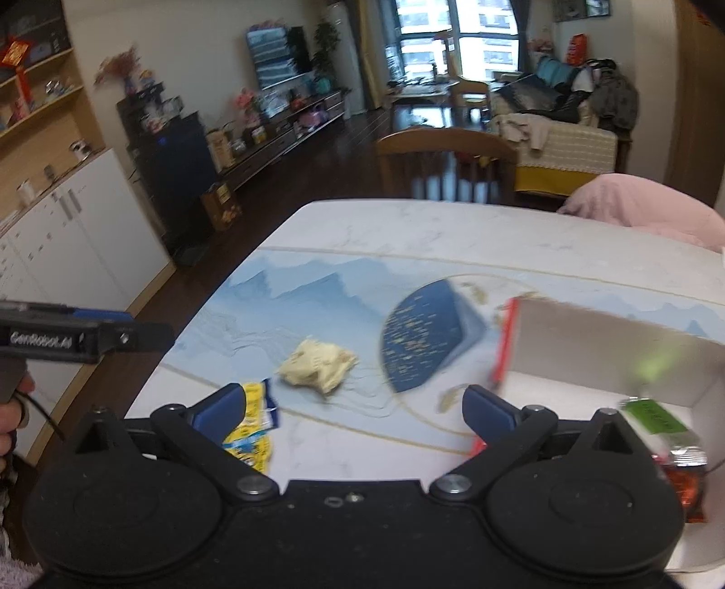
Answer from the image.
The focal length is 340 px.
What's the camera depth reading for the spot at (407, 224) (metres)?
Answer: 0.59 meters
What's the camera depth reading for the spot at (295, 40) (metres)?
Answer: 3.08 meters
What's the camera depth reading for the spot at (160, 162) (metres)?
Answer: 1.76 meters
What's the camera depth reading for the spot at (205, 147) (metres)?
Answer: 2.07 meters
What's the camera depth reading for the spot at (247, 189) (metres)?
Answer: 2.79 meters
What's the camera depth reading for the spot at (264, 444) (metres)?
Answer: 0.32 meters
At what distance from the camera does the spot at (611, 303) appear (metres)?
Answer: 0.38 meters
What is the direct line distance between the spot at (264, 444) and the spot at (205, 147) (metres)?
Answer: 2.40 meters
